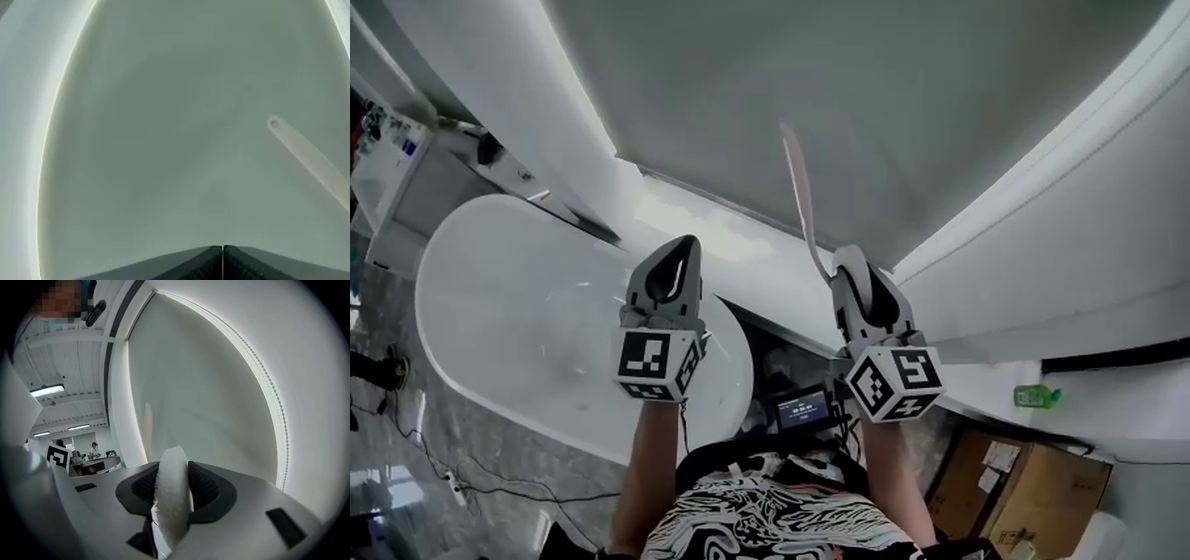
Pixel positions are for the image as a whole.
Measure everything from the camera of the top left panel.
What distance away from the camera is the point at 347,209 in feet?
0.744

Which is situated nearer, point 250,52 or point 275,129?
point 275,129

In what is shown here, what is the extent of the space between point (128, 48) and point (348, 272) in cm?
71.2

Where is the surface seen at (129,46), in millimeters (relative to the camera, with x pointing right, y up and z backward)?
(-125, 244, -470)

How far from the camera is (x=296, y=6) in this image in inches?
15.58

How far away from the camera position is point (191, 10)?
1.523 ft

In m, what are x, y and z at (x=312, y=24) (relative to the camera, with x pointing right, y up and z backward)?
(0.347, 0.332, -0.365)

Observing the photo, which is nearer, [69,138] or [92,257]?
[92,257]

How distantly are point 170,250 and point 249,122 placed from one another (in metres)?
0.284

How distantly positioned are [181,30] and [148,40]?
89mm

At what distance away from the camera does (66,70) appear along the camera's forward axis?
1.673 ft

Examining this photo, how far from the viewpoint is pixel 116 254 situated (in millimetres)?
328

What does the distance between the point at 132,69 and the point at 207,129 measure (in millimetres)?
244

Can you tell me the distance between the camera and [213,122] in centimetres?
34.9

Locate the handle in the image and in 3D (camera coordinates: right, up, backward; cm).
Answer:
(326, 183), at (27.3, -7.8, -25.1)

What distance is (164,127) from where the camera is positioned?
373mm

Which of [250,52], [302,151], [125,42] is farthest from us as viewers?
[125,42]

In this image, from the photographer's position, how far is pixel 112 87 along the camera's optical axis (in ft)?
1.442
